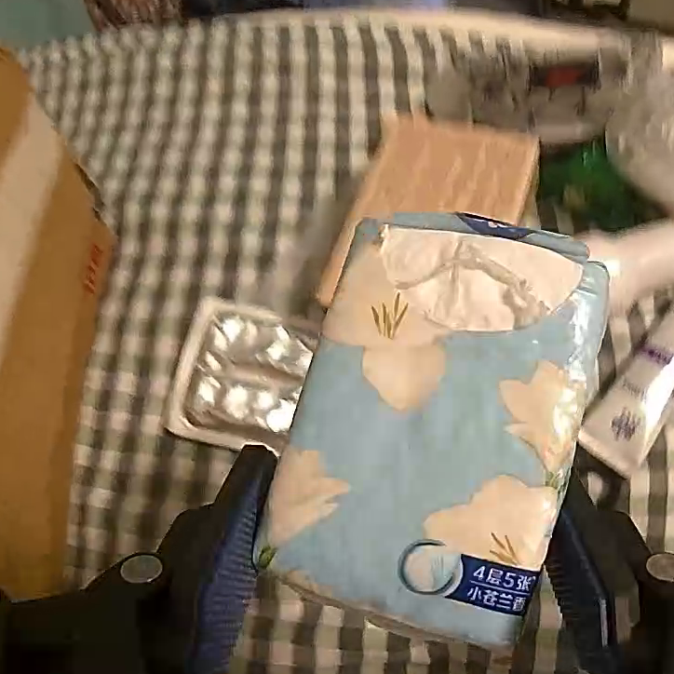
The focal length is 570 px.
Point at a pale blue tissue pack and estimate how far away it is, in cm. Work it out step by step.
Position in the image: (420, 479)
Endpoints: (306, 379), (571, 460)
Size in the image = √((571 - 306)² + (460 - 379)²) = 277 px
Real size ≈ 4.7 cm
Depth = focal length × real size / size in the image = 570 × 4.7 / 277 = 9.7 cm
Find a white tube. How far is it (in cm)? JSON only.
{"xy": [626, 421], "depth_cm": 26.0}
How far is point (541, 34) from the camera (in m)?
0.40
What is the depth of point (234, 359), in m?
0.28
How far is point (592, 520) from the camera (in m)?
0.09
